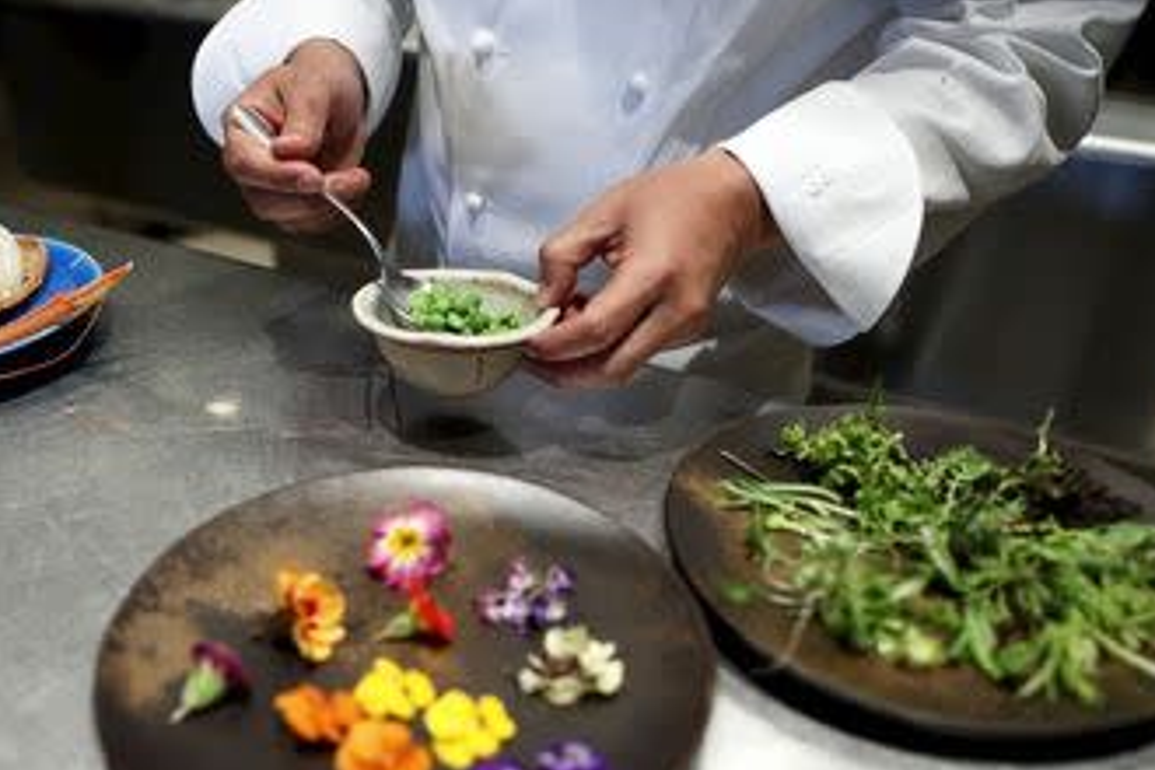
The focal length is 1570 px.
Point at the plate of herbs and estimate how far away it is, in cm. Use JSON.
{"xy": [953, 575], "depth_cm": 71.0}
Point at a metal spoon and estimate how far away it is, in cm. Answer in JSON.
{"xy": [390, 274], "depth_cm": 83.9}
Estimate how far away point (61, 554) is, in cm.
76.5
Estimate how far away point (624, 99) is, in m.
0.917
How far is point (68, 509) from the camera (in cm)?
79.7
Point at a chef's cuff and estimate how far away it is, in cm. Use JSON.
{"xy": [831, 215], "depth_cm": 82.6}
